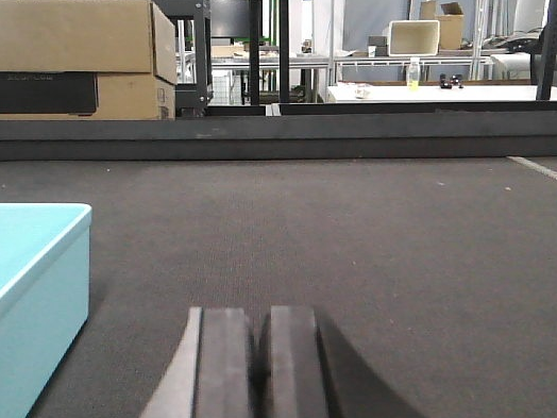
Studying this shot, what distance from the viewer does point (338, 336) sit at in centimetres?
10.5

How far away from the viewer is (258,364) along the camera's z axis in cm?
9.5

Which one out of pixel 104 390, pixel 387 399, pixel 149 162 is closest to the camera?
pixel 387 399

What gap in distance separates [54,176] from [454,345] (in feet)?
2.33

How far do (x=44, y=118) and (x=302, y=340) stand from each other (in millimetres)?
1004

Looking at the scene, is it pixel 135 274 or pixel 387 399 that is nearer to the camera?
pixel 387 399

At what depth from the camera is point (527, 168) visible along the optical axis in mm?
918

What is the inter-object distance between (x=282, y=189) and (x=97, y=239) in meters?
0.30

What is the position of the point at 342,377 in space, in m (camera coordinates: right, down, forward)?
(0.011, 0.028, 0.090)

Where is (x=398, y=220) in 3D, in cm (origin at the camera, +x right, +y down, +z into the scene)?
(15.3, 1.5, 68.4)

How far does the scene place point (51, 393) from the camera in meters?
0.36

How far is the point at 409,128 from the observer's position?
982 mm

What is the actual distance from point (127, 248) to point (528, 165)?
70.9cm

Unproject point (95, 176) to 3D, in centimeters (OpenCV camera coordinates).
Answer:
(-31.2, -5.6, 88.1)

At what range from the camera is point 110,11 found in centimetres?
93.1

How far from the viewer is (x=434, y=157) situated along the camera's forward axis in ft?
3.26

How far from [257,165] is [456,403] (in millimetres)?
643

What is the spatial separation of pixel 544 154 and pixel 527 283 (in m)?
0.58

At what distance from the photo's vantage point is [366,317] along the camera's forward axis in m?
0.46

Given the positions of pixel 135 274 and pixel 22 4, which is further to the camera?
pixel 22 4

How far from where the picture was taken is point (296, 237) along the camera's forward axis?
0.63 meters

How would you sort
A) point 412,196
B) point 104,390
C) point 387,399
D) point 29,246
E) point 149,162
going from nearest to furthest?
1. point 387,399
2. point 104,390
3. point 29,246
4. point 412,196
5. point 149,162

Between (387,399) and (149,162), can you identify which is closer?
(387,399)
